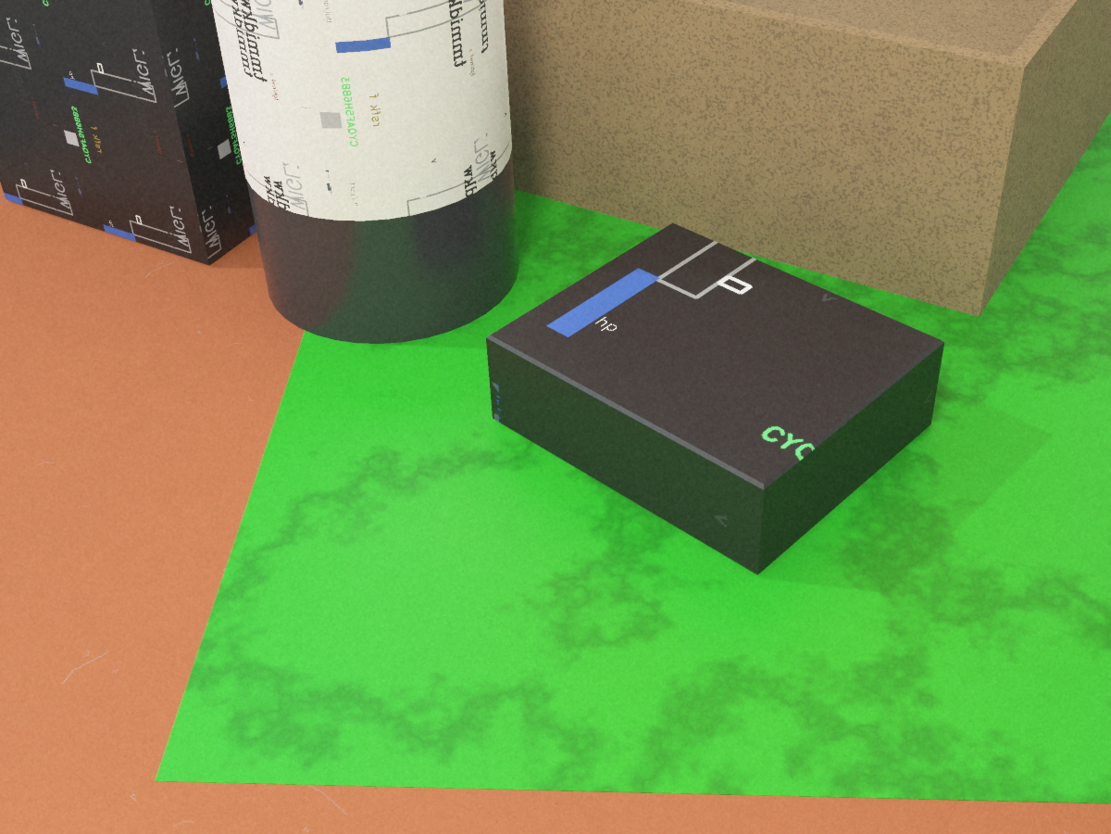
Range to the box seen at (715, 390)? 33.3 cm from the camera.
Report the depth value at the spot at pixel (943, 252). Its depth is about 39.4 cm.
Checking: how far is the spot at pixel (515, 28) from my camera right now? I'd say 42.9 cm.
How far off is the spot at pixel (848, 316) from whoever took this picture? Around 35.5 cm.
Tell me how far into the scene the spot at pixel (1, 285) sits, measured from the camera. That's 43.2 cm.
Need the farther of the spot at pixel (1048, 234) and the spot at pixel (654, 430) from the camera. Looks like the spot at pixel (1048, 234).
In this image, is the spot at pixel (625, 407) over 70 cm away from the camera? no
